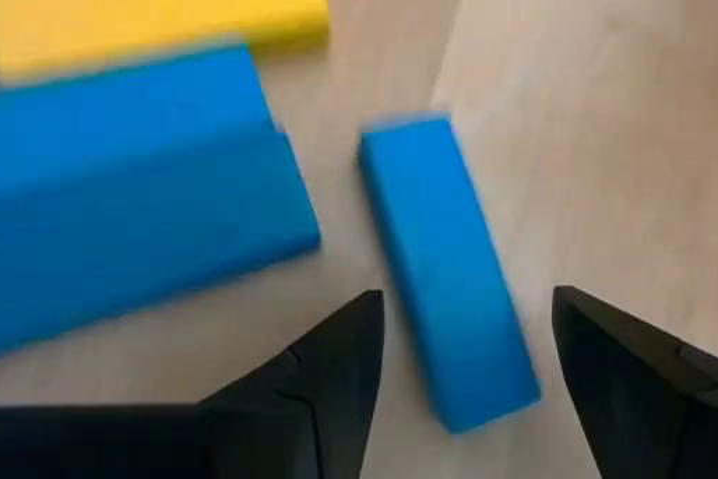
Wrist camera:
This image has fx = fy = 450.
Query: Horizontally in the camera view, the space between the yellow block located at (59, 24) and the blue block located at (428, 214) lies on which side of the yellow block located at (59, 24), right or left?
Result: right
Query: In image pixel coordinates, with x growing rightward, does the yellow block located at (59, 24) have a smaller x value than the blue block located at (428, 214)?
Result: yes
